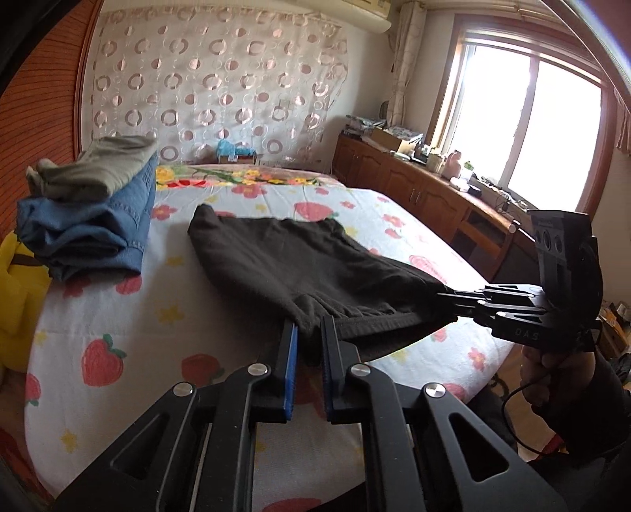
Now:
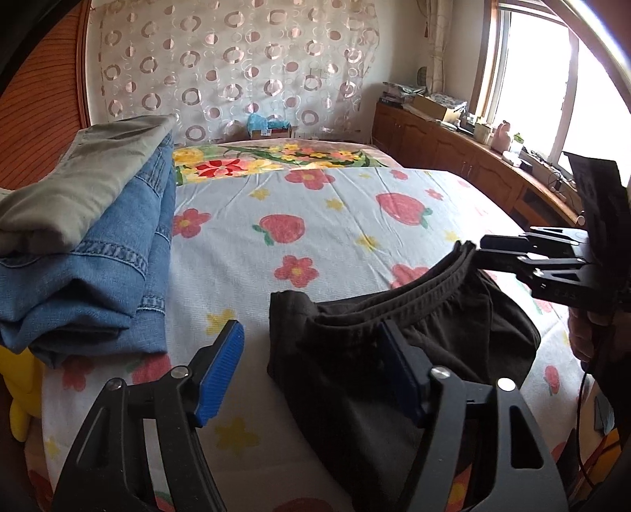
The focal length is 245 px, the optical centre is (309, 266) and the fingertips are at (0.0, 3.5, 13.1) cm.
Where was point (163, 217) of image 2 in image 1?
[148, 203]
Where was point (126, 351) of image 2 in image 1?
[118, 265]
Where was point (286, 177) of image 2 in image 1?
[232, 189]
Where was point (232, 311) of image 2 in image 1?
[182, 257]
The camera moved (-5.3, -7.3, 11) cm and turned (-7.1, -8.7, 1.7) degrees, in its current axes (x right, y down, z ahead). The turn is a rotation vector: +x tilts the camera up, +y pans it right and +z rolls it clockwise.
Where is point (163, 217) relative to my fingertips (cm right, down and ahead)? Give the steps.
Match in image 1: (148, 203)
Lens distortion: too large to triangulate
Estimated depth ≈ 18.5 cm
Right of the camera ≈ -12.8 cm
Down from the camera ≈ -4.3 cm
From the fingertips = (right, down, depth) - fingertips = (-12.8, -4.3, 18.5) - (0.0, 3.5, 13.1) = (-12.8, -7.8, 5.4) cm
If I closed now, would that point be between the fingertips? no
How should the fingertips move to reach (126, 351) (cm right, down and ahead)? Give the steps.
Match in image 1: (118, 265)
Lens distortion: too large to triangulate
Estimated depth ≈ 11.2 cm
Right of the camera ≈ -11.2 cm
Down from the camera ≈ 5.2 cm
From the fingertips = (right, down, depth) - fingertips = (-11.2, 5.2, 11.2) - (0.0, 3.5, 13.1) = (-11.2, 1.7, -1.9) cm
If I closed now, would that point be between the fingertips? no
